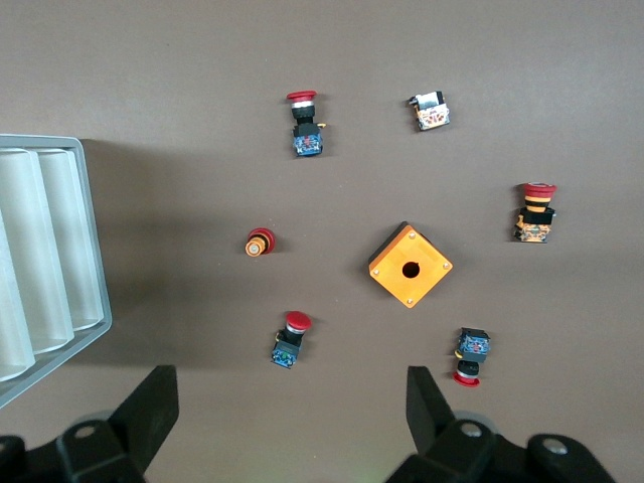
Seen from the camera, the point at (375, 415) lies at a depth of 0.612m.
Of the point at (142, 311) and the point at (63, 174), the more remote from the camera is the point at (142, 311).
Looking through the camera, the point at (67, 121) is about 0.532m away.
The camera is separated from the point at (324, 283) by 0.563m.
